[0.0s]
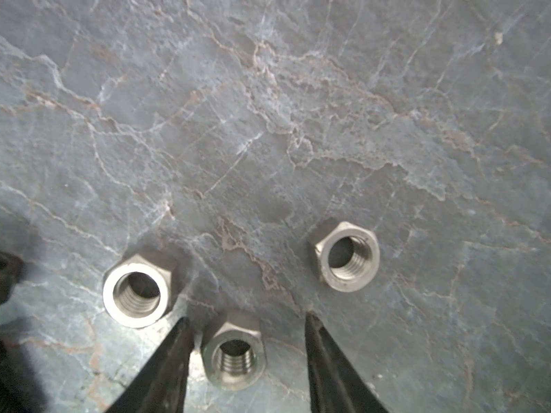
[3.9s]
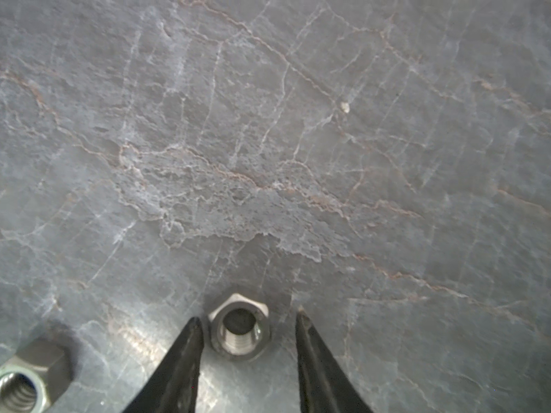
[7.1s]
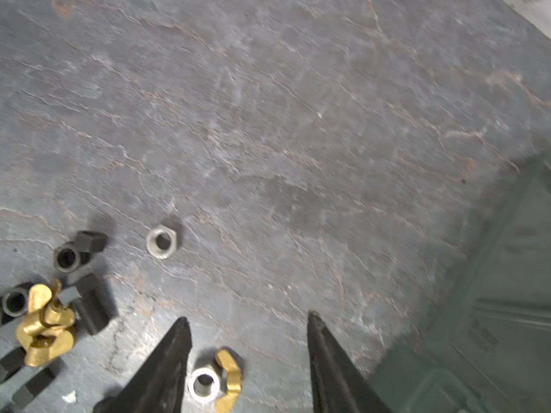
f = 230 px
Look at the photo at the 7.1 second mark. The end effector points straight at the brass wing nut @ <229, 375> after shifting 0.015 m left and 0.107 m down.
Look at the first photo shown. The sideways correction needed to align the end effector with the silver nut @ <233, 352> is 0.009 m left.
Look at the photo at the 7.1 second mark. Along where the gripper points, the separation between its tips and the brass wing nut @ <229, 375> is 0.044 m.
